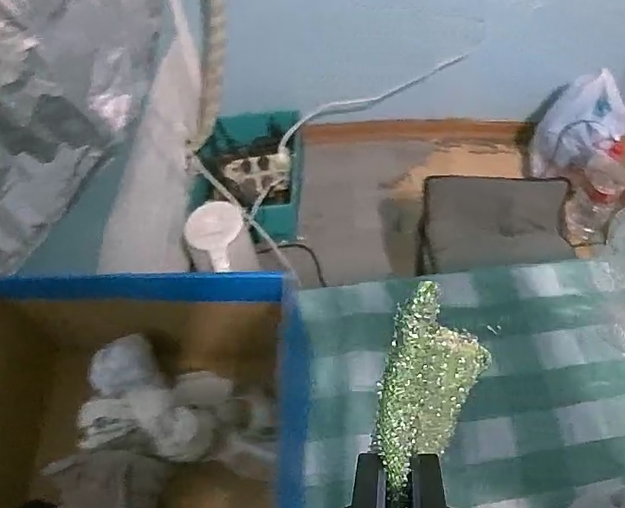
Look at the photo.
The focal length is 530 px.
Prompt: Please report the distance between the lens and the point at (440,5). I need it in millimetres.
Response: 1113 millimetres

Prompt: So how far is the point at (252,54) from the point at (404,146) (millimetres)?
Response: 491 millimetres

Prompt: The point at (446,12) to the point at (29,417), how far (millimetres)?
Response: 1156 millimetres

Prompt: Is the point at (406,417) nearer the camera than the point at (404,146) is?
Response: Yes

